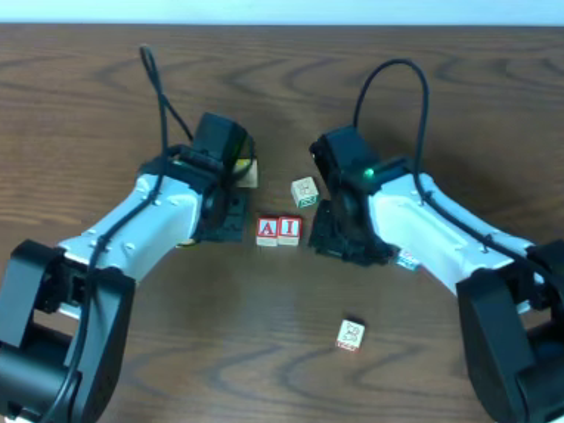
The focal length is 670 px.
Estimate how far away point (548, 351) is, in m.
0.514
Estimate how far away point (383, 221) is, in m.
0.654
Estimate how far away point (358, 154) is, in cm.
74.5
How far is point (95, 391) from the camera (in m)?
0.504
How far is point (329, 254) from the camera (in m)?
0.860
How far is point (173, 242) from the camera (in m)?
0.642
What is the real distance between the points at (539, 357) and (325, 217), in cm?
39.2
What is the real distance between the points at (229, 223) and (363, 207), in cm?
23.2
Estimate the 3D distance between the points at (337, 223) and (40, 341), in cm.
41.0
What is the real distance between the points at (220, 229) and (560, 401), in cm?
46.9
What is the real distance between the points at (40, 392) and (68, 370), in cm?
2.6
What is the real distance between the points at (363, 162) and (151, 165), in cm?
23.3
